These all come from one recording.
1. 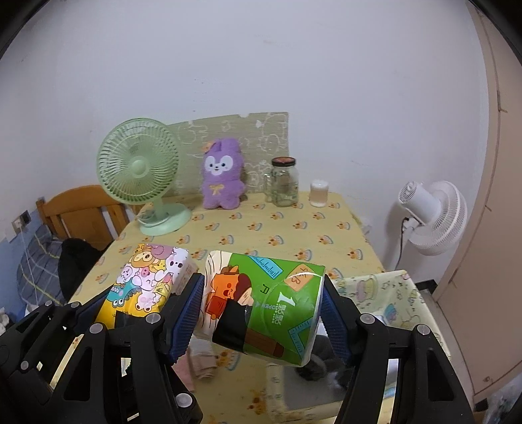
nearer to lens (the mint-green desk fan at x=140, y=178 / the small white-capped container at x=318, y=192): the mint-green desk fan
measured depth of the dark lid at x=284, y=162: 567 millimeters
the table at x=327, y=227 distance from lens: 510 millimeters
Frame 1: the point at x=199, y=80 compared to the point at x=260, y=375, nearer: the point at x=260, y=375
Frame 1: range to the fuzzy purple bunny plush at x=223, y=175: 599 millimeters
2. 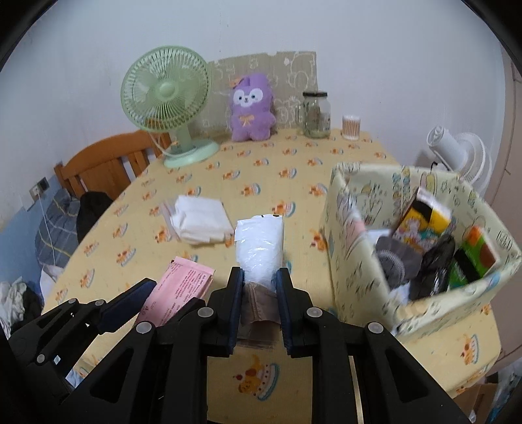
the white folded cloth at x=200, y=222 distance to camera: 242 millimeters
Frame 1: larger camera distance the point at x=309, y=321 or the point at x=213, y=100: the point at x=213, y=100
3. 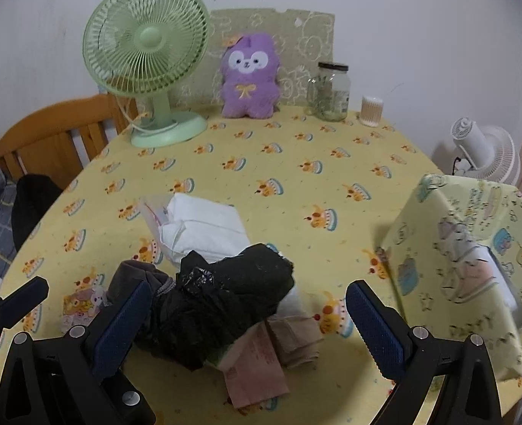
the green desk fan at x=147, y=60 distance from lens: 275 millimeters
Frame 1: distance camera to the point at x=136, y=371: 41 millimeters
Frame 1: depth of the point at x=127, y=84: 523 millimeters
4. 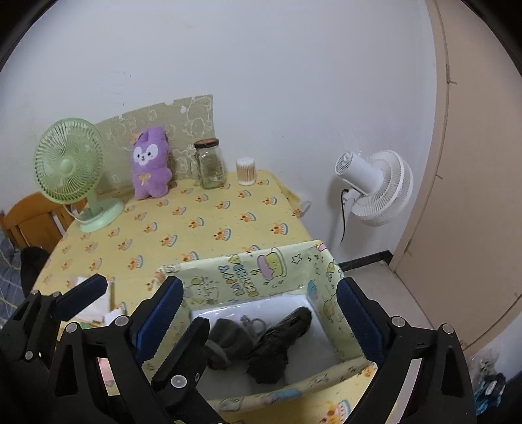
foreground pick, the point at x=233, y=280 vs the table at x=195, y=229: the point at x=233, y=280
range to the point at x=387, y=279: 1120 millimeters
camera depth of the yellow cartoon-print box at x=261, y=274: 233 millimeters
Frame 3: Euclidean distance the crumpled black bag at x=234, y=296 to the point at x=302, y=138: 371 millimeters
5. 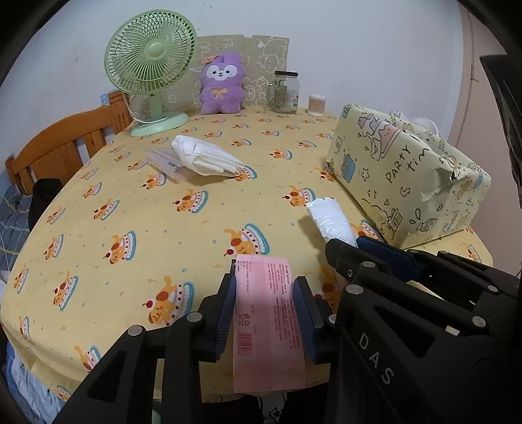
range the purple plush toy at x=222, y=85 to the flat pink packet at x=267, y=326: 601 millimeters
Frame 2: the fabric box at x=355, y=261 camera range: 116 millimeters
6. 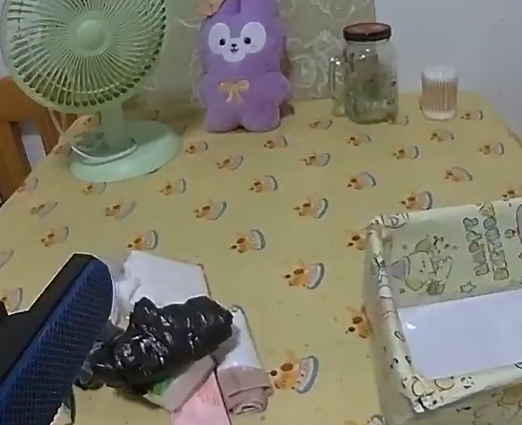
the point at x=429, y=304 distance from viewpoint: 384 millimeters
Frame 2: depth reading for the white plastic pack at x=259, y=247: 130 millimeters
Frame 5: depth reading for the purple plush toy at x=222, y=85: 464 millimeters
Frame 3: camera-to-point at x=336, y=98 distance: 475 millimeters
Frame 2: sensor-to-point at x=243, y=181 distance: 381 millimeters
